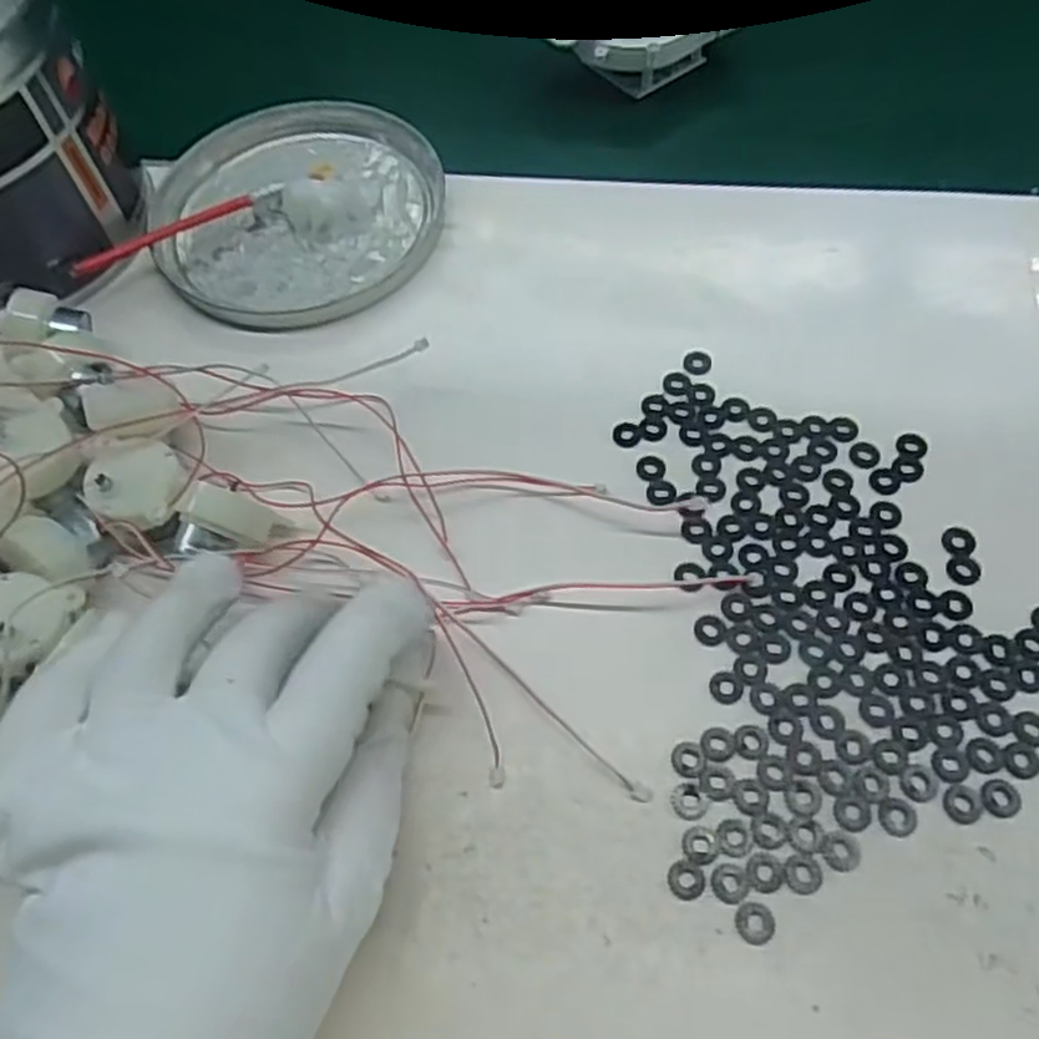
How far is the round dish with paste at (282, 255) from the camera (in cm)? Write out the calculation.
Opposite edges: (147, 214), (445, 214)
Real span ≈ 13.6 cm
Apparent span = 445 − 147 = 298 px
Focal length ≈ 860 px
Depth = focal length × real span / apparent span = 860 × 13.6 / 298 = 39.2 cm
